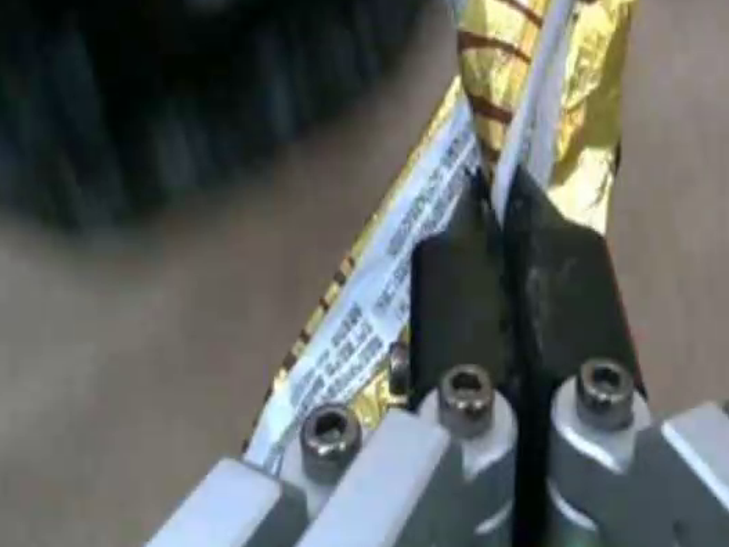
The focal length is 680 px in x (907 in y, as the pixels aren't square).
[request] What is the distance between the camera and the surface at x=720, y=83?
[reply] 25 inches
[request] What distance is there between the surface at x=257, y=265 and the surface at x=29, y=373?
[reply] 7 inches
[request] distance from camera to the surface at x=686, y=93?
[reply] 25 inches
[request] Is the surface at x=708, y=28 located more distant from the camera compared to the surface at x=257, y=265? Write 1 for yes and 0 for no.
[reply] 1
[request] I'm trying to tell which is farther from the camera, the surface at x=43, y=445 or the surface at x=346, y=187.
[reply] The surface at x=346, y=187
